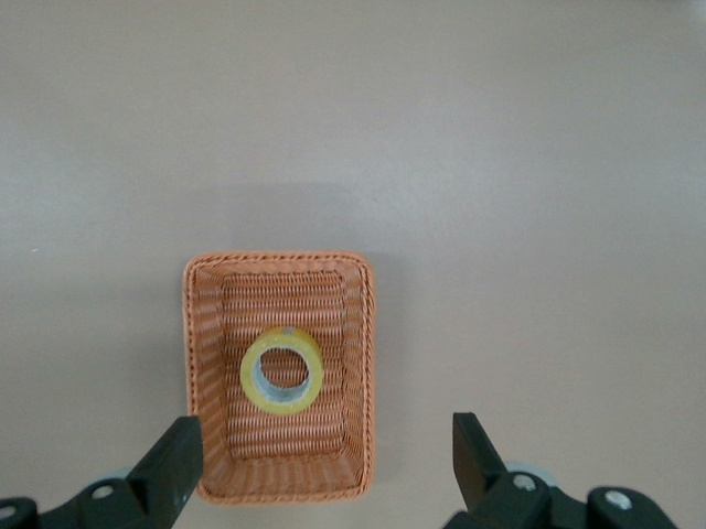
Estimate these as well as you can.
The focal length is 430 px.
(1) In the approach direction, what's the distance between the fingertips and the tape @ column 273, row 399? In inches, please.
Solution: 15.8
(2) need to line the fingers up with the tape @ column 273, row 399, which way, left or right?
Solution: left
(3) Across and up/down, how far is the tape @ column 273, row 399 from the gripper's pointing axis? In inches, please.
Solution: left 3.9 / down 6.7
